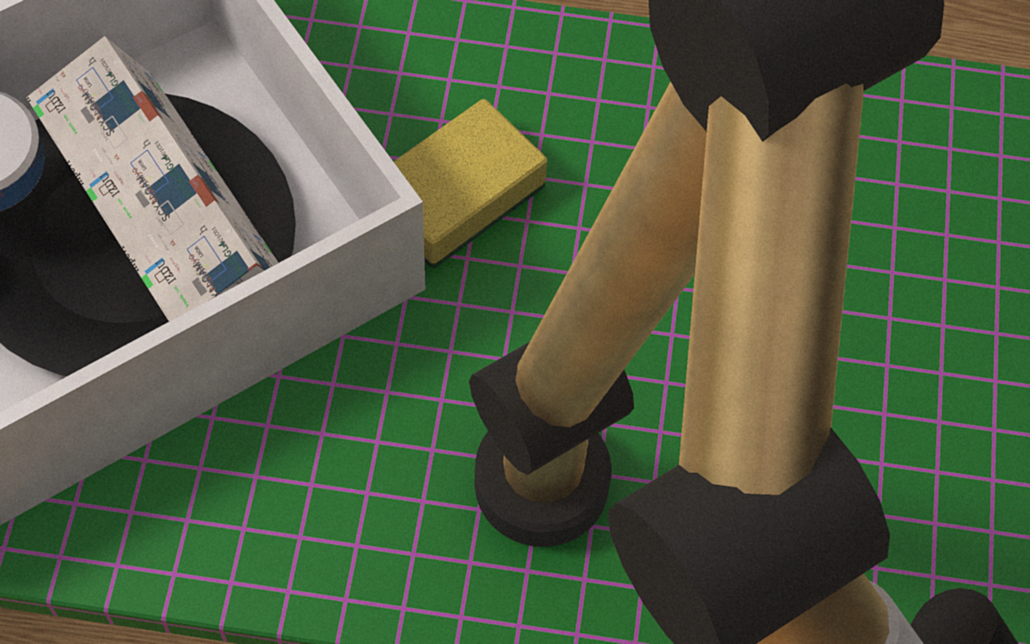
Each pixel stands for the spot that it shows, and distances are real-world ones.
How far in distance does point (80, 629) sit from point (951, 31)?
4.680 feet

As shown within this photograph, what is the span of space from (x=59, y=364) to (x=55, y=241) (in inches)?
4.13

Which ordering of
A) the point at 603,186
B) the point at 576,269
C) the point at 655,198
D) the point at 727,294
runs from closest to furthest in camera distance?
the point at 727,294, the point at 655,198, the point at 576,269, the point at 603,186

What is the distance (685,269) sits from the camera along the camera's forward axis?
2.690ft

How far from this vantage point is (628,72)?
141.2 centimetres

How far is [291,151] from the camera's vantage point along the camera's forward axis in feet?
4.479

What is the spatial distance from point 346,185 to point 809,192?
73.6 centimetres

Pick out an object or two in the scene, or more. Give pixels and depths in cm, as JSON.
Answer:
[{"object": "sponge", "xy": [471, 178], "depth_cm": 131.7}]

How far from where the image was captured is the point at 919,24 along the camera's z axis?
62.4 centimetres

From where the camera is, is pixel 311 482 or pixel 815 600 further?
pixel 311 482

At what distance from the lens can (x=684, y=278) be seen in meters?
0.840

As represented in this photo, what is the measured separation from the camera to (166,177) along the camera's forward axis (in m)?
1.226

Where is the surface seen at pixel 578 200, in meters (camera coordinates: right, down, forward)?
(0.047, -0.090, 1.356)

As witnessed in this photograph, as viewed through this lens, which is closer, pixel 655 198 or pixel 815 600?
pixel 815 600

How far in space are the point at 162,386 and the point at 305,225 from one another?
19.1 cm

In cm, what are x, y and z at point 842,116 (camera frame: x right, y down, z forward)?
(11.2, -7.0, 62.3)

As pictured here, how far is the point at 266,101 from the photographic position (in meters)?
1.385

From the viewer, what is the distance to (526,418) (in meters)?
1.080
